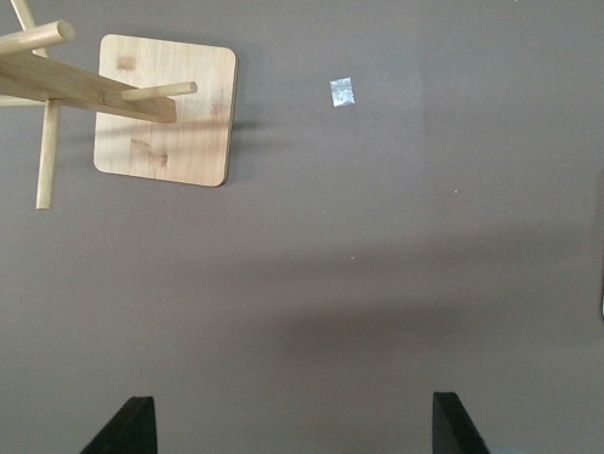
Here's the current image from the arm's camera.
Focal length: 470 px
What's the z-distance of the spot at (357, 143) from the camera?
Around 54.6cm.
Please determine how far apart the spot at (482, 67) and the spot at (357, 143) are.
Around 16.4cm.
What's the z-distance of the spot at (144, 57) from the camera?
Around 55.5cm.
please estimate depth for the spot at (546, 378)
Around 55.7cm.
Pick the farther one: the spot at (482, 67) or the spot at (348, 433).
The spot at (348, 433).
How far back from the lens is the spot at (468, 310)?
Around 55.7cm.
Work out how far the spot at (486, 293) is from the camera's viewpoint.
Around 55.2cm.
